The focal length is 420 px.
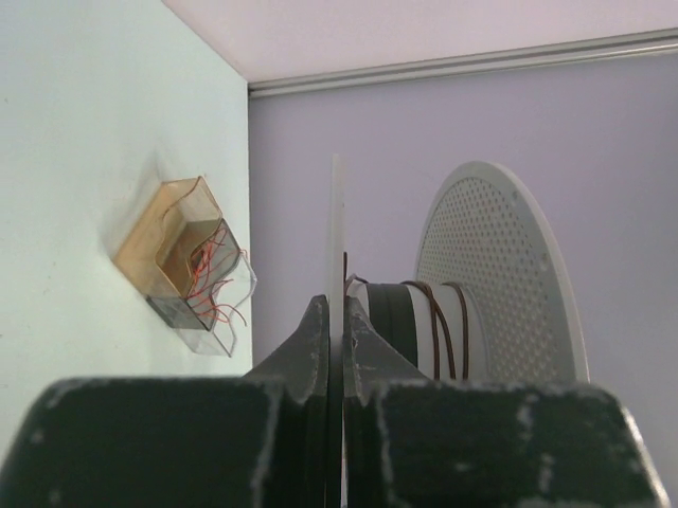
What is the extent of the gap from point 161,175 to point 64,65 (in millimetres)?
185

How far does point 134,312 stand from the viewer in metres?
0.539

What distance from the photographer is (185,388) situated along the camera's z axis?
0.034m

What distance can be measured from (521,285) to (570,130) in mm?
820

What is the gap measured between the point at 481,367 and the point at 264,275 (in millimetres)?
816

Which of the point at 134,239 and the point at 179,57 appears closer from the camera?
the point at 134,239

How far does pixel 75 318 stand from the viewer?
0.450 m

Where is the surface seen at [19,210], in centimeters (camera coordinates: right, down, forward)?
(-30.9, -4.5, 39.2)

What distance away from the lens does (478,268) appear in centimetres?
17.8

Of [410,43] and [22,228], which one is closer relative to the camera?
[22,228]

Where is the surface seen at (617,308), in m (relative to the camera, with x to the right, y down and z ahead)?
(0.533, 0.100, 0.796)

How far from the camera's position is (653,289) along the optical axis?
2.569ft

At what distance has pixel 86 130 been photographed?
0.471 m

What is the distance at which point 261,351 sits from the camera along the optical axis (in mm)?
948

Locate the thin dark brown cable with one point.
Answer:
(434, 332)

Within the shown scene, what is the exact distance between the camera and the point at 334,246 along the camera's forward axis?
0.415ft

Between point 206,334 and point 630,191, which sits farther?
point 630,191

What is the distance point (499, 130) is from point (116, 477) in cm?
92.8
